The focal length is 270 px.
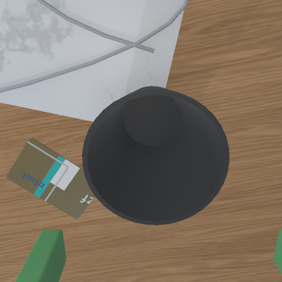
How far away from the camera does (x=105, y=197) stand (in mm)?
167

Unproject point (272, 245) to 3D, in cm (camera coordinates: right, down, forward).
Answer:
(14.5, 11.4, 29.9)

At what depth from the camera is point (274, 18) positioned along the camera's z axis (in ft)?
0.727

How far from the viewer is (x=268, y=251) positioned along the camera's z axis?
30.2 cm

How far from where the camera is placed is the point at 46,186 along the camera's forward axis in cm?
27.9

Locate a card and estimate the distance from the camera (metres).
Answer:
[51,178], 0.276 metres

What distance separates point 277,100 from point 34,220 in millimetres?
275

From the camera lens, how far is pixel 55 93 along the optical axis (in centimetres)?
24.6

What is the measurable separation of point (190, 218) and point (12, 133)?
0.659ft

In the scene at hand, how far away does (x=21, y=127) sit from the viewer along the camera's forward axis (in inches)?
10.19

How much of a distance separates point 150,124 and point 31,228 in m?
0.176

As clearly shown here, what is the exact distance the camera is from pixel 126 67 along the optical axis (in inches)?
9.33

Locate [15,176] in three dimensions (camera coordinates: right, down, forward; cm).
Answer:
(-12.8, 3.6, 27.6)

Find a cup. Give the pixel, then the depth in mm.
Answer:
(156,156), 239 mm

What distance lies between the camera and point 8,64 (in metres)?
0.238
